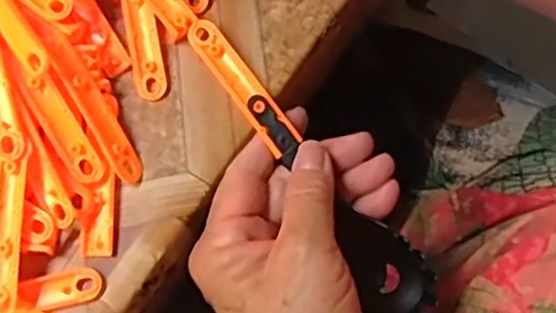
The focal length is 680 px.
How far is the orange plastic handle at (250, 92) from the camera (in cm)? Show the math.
Endpoints: (192, 20), (295, 155)
Real span ≈ 8.1 cm
Span in the image = √((295 − 192)² + (155 − 20)²) = 170 px
Distance = focal length × real span / span in the image = 680 × 8.1 / 170 = 32.4 cm
